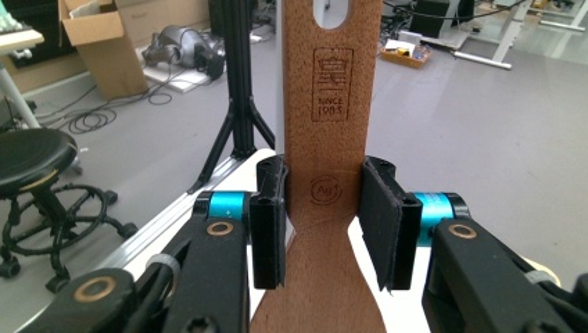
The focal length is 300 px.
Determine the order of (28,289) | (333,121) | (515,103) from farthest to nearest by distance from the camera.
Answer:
1. (515,103)
2. (28,289)
3. (333,121)

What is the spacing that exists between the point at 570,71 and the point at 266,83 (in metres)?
2.712

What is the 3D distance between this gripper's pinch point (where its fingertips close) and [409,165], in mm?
1598

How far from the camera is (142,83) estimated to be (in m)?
2.000

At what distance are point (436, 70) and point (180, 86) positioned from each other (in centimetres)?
205.7

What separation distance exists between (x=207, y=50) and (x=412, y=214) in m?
2.380

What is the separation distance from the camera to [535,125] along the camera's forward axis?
1957 mm

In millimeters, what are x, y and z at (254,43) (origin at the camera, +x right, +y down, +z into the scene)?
(-372, -1149, 2813)

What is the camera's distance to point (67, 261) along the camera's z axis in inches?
42.93

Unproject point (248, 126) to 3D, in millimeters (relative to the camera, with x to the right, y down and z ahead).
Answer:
(-222, -194, 1481)

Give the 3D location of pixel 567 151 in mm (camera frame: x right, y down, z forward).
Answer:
(1602, -85, 1748)

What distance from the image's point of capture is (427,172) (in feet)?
5.126

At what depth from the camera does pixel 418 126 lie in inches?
73.75

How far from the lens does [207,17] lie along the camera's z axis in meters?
2.930

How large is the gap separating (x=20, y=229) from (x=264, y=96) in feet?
4.789

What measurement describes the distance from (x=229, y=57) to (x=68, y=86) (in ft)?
5.114

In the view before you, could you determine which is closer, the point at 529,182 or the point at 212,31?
the point at 529,182

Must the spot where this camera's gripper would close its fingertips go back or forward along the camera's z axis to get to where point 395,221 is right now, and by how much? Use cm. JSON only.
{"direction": "back", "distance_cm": 3.9}

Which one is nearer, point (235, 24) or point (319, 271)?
point (319, 271)

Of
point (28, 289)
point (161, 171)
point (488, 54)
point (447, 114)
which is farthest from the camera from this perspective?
point (488, 54)

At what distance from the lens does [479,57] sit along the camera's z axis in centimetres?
280.7

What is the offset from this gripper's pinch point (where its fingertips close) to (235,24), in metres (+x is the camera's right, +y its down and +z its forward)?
(-0.233, -0.546, 1.023)

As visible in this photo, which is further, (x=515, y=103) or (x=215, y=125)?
(x=515, y=103)

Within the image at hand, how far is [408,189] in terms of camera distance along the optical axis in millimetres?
1467

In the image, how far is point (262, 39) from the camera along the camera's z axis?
2.906 meters

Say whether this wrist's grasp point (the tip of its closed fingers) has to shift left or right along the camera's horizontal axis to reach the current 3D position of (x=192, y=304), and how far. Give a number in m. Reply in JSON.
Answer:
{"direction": "left", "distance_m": 0.027}

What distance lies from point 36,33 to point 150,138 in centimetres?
69.1
